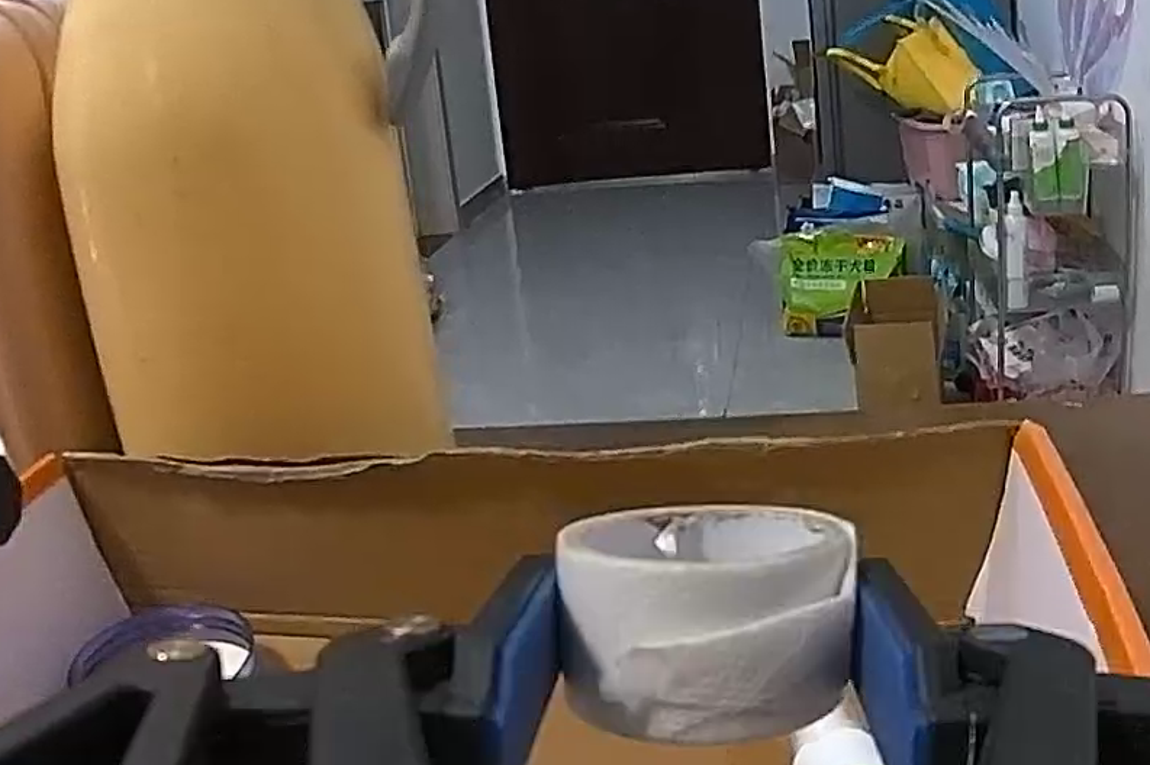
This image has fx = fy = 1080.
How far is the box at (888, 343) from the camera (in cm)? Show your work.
Real span ≈ 17.4 cm
Edge pixels: (847, 345), (939, 341)
Span in pixels = √((939 - 847)² + (345 - 341)²) = 92 px
Distance = focal length · real span / span in pixels = 1080 · 17.4 / 92 = 204.3 cm
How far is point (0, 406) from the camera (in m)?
0.37
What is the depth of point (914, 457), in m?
0.30
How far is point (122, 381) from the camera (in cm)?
37.4
